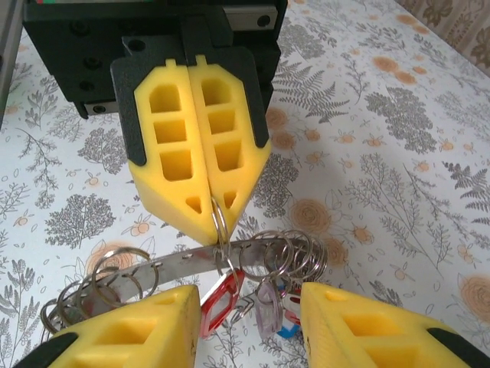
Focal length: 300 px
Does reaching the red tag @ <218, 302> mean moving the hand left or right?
left

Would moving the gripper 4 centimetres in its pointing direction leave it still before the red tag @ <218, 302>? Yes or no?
no

